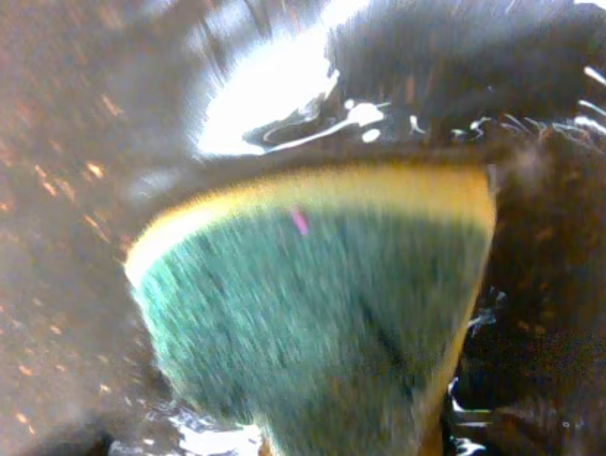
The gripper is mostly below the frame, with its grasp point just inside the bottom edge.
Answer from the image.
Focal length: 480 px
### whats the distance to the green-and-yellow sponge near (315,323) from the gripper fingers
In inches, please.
1.3 in

